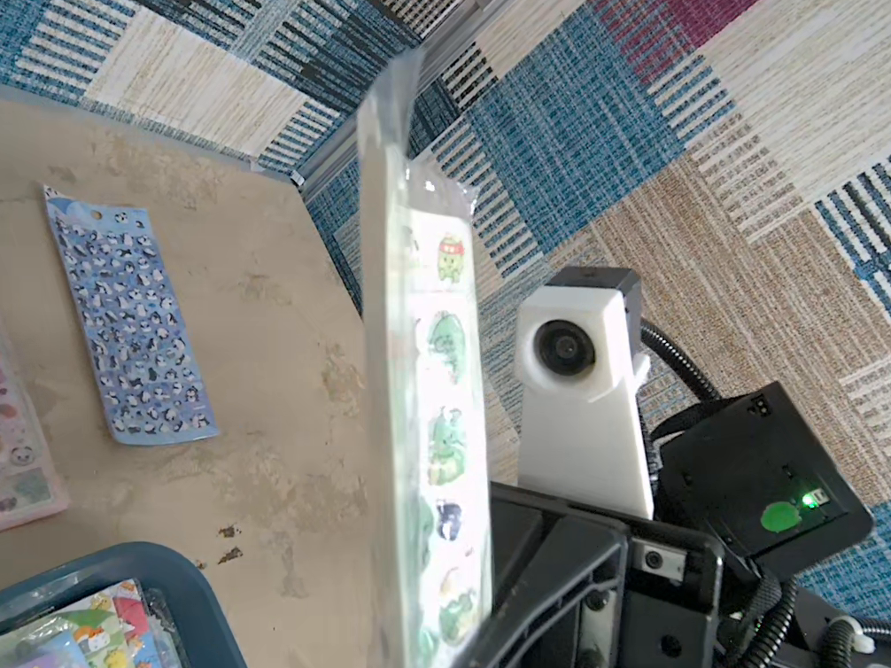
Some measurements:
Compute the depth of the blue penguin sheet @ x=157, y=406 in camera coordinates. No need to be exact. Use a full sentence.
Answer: The estimated depth of the blue penguin sheet @ x=157, y=406 from the camera is 47cm.
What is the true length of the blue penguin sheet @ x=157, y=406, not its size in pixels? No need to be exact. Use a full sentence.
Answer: The estimate for the length of the blue penguin sheet @ x=157, y=406 is 21cm.
